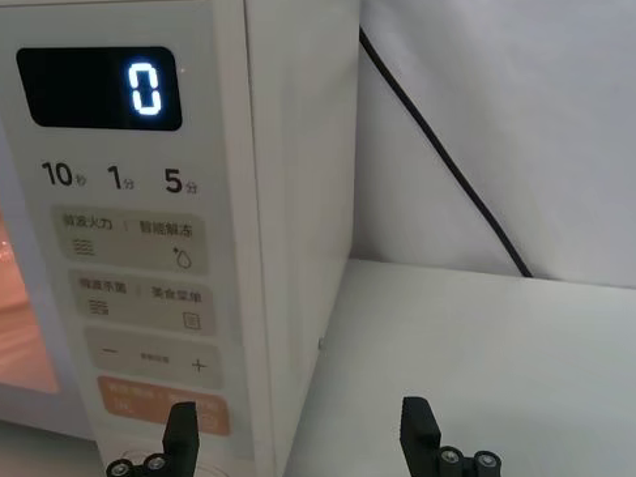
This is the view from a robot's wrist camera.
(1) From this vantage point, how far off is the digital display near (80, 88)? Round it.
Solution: 6 in
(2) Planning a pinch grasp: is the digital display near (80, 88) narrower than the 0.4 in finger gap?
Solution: no
